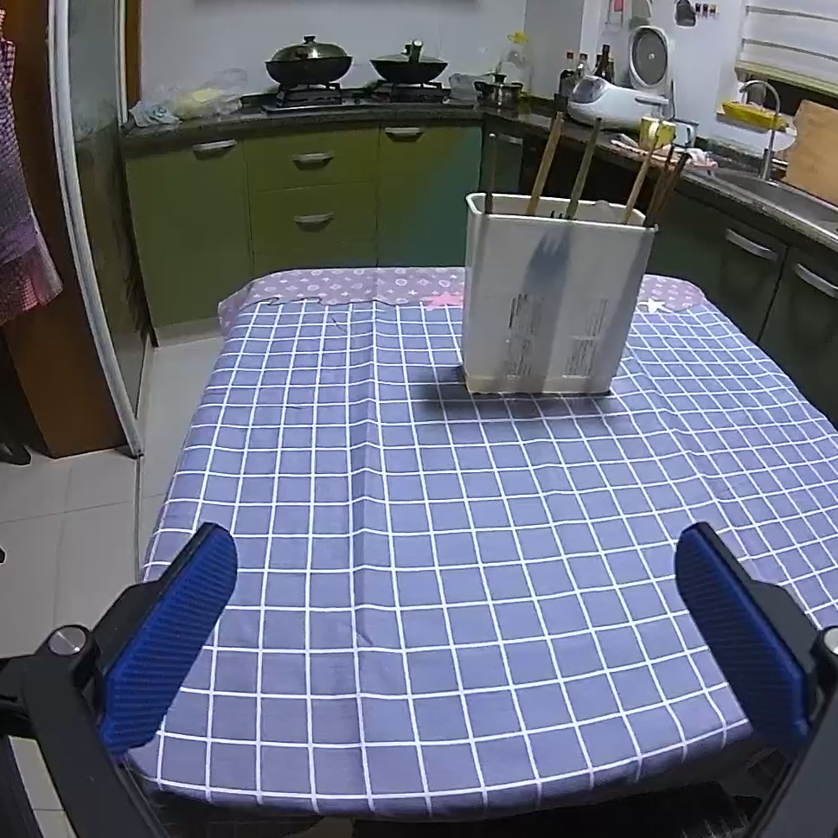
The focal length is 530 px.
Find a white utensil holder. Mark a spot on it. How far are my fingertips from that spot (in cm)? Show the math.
Where the fingertips would meet: pixel (453, 520), depth ≈ 13.1 cm
White utensil holder: pixel (548, 284), depth ≈ 38.9 cm
Forward = object depth - fingertip depth = 38.9 - 13.1 = 25.8 cm
Right of the fingertips ≈ 7.0 cm
Down from the fingertips ≈ -10.7 cm
Straight-line distance = √(forward² + right² + down²) = √(25.8² + 7.0² + (-10.7)²) = 28.8 cm
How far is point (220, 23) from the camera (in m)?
1.579
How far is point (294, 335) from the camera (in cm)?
50.9
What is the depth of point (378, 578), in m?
0.290
